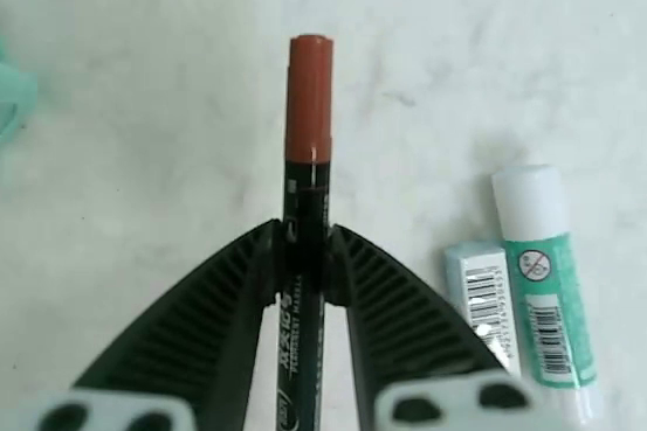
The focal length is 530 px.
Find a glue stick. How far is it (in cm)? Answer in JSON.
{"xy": [538, 271], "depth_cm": 17.9}
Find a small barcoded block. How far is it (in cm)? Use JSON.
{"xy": [484, 289], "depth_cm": 17.9}
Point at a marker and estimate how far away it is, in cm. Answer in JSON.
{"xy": [308, 108], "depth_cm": 12.2}
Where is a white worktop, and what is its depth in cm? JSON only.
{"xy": [155, 61], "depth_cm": 17.6}
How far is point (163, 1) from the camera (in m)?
0.175
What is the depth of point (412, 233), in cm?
18.2
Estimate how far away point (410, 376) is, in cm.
8.4
